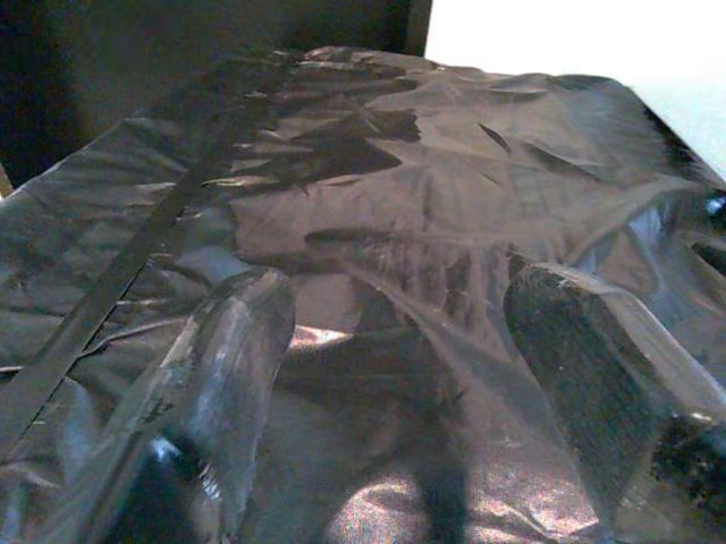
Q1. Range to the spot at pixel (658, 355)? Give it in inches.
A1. 2.6 in

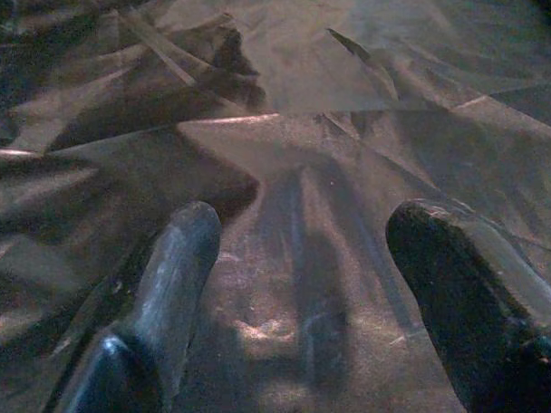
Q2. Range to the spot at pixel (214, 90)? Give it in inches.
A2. 7.6 in

